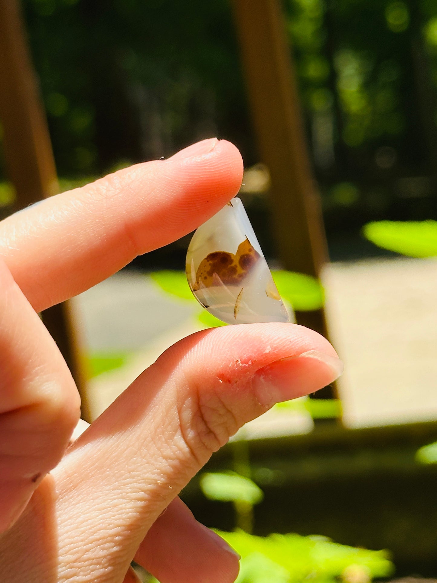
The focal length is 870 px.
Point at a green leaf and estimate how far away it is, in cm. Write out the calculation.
Location: (230, 488)
Edge pixels: (200, 482), (263, 494)
Size in pixels = sqrt((263 - 200)^2 + (494 - 482)^2) = 64 px
Physical size: about 4.0 cm
Depth = focal length * physical size / size in pixels = 870 * 4.0 / 64 = 54.4 cm
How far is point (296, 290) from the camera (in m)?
0.46
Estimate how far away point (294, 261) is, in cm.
67.4
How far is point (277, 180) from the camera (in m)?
0.67
